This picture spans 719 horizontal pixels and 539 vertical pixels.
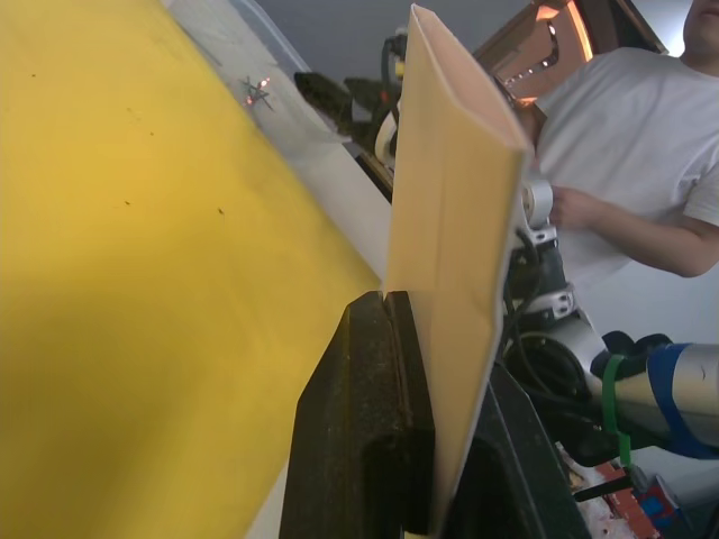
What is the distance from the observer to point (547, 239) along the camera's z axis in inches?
14.02

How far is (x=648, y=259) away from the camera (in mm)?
901

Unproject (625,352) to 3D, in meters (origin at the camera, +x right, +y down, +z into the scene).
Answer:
(0.211, 0.069, 0.362)

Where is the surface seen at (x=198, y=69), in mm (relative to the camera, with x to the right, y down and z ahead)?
(-150, -176, 389)

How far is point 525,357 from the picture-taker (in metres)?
0.359

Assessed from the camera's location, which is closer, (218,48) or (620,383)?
(620,383)

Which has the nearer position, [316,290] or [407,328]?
[407,328]

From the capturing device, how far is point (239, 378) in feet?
0.726

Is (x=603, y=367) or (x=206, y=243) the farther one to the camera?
(x=603, y=367)

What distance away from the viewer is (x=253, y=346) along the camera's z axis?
0.794 ft

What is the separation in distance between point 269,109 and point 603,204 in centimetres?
71.5

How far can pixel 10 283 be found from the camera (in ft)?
0.518

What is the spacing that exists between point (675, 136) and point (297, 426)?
108.6cm

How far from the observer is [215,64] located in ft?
1.412

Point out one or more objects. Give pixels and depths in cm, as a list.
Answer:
- white shirt [629, 135]: 92.0 cm

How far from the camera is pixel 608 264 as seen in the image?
37.99 inches

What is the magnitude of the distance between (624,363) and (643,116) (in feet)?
2.593

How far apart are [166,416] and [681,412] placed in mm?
311
